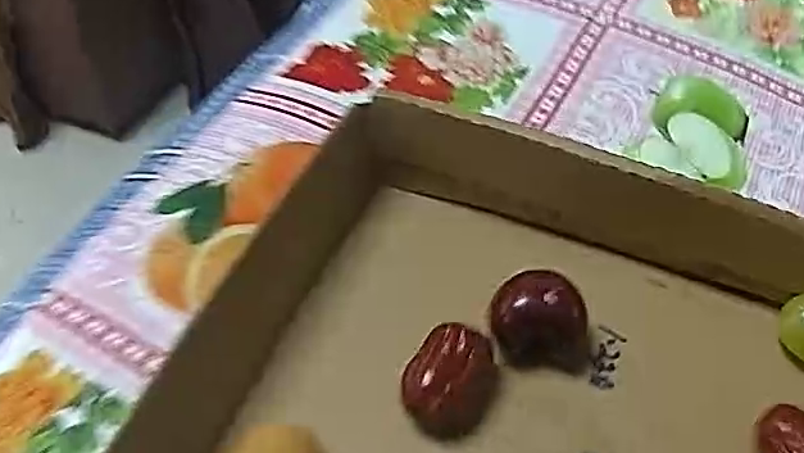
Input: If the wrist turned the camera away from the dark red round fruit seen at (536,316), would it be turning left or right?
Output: Left.
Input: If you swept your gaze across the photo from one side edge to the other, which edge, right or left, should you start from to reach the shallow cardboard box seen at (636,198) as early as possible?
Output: Right.
